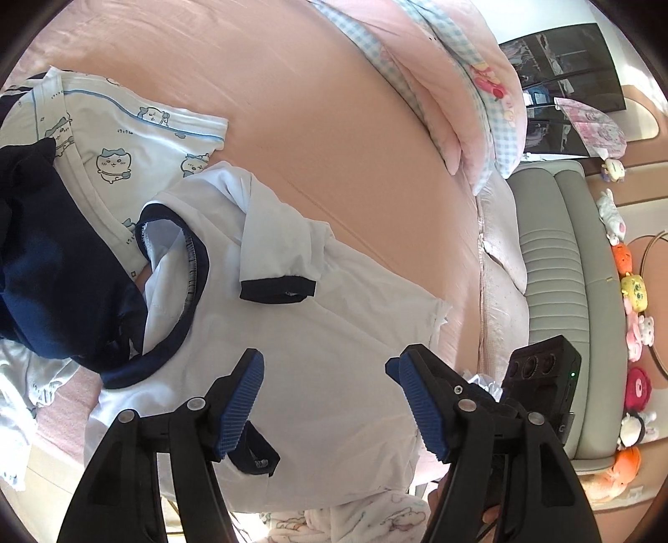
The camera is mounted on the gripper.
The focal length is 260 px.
Guess how far the point at (127, 169) is from the lens. Answer in centimetres. No need to be exact. Answer in a sentence.
Answer: The point at (127, 169) is at a depth of 15 centimeters.
what depth is the point at (139, 383) at
Answer in centimetres. No need to be exact. Answer in a sentence.
Answer: The point at (139, 383) lies at roughly 13 centimeters from the camera.
i need the depth for the point at (429, 272)
Answer in centimetres. No need to be exact. Answer in a sentence.
Answer: Measured from the camera, the point at (429, 272) is 45 centimeters away.
The point at (239, 475): less than 30 centimeters from camera?
Answer: Yes
